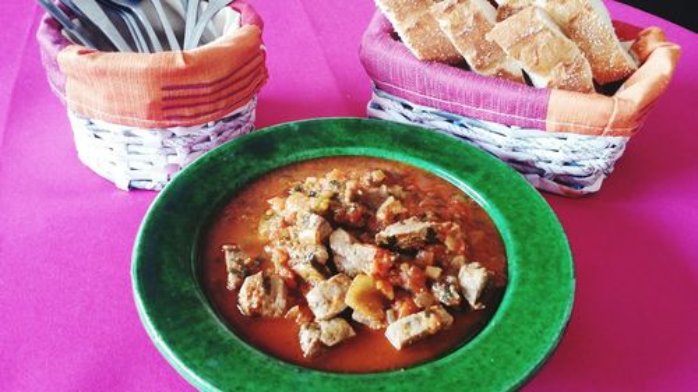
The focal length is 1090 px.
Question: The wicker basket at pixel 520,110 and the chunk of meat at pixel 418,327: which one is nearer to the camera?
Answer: the chunk of meat

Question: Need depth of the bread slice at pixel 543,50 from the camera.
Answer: 29.2 in

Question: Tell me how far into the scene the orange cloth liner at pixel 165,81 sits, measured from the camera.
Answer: 27.7 in

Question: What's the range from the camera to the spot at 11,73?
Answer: 34.5 in

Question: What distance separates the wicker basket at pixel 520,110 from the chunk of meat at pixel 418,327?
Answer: 7.2 in

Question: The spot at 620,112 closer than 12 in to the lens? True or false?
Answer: false

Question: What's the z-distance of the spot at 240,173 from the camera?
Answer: 29.1 in

